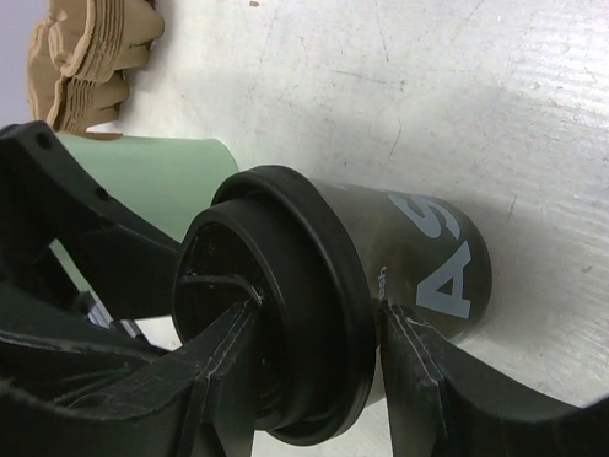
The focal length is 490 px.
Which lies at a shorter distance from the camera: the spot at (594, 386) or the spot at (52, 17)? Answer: spot at (594, 386)
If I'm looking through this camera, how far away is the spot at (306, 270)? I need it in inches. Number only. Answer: 5.0
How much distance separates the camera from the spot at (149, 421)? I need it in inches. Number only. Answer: 2.4
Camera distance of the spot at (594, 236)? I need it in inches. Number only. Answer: 6.4
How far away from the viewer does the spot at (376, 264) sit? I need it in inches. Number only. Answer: 5.6
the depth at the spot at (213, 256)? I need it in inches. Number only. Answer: 6.2
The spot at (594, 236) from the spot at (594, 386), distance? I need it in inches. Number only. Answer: 2.1
